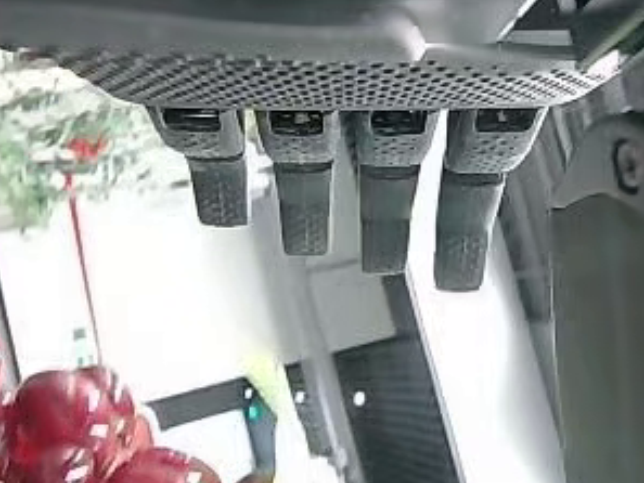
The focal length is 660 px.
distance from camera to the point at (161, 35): 0.067 m.
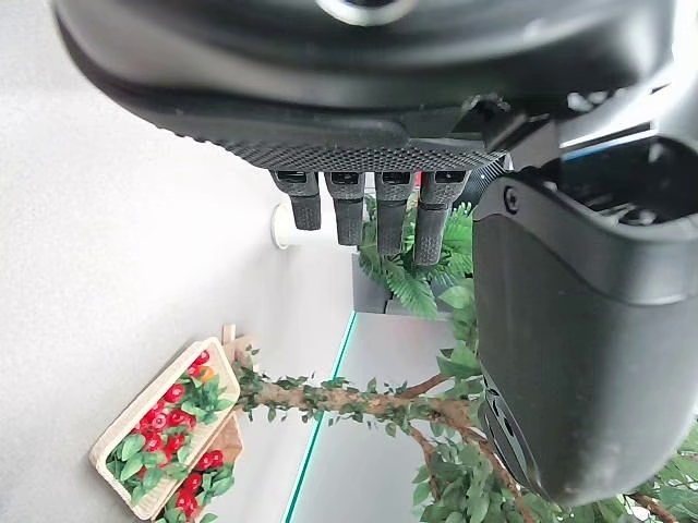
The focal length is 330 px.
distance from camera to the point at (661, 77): 0.050 m.
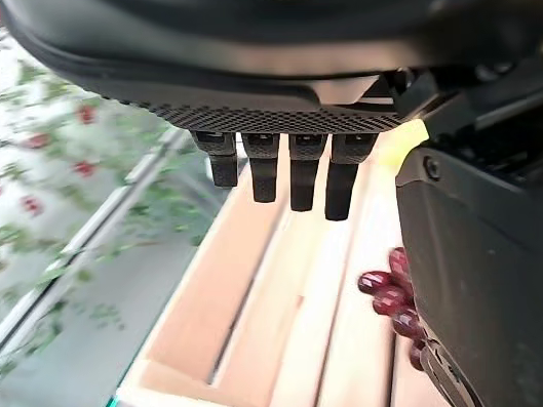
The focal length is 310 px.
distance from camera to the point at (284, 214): 0.401 m.
